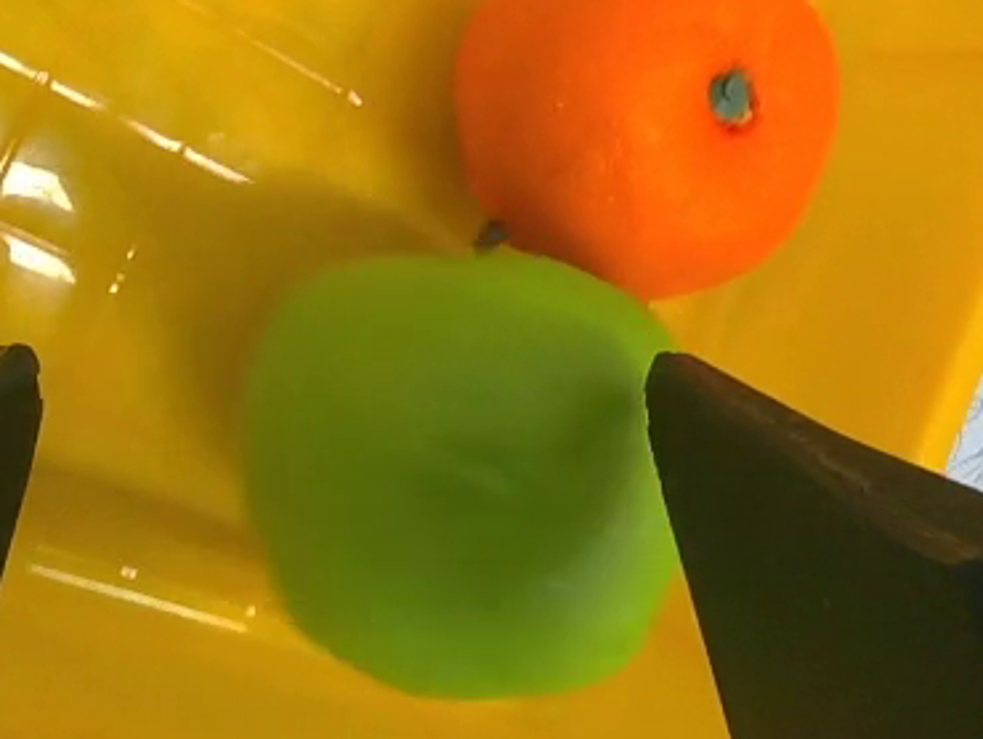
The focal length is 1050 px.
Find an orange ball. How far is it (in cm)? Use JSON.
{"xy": [646, 81], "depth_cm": 17.7}
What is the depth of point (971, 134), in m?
0.226
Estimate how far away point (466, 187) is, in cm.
22.5
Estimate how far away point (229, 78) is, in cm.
20.1
